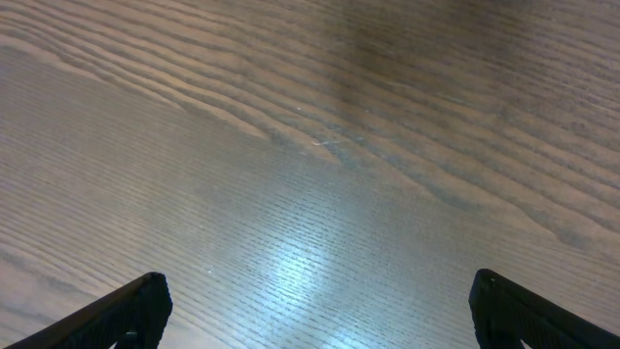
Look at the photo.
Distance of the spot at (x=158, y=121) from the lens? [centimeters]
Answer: Approx. 26.7 cm
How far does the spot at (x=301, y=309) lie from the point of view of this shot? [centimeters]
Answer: Approx. 25.8 cm
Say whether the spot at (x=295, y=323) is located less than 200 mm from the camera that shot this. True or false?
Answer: False
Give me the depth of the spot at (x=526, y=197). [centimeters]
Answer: Approx. 22.2 cm
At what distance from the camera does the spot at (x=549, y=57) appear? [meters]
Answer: Approx. 0.212 m
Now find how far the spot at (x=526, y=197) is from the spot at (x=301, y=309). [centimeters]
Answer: Approx. 18.9 cm
